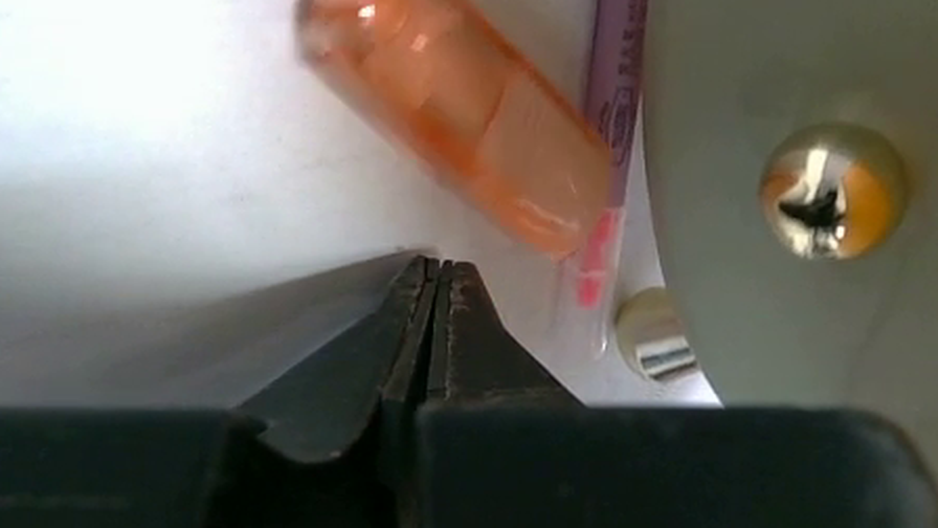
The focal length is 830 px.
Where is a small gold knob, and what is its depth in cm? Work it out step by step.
Position in the image: (834, 181)
Opposite edges: (834, 124), (834, 258)
Size in pixels = 258 - 124 = 134 px
Physical size: about 2.2 cm
Distance from the camera = focal length * physical size / size in pixels = 830 * 2.2 / 134 = 13.6 cm
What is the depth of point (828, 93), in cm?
13.3
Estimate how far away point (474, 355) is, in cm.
9.7
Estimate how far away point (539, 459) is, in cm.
3.3
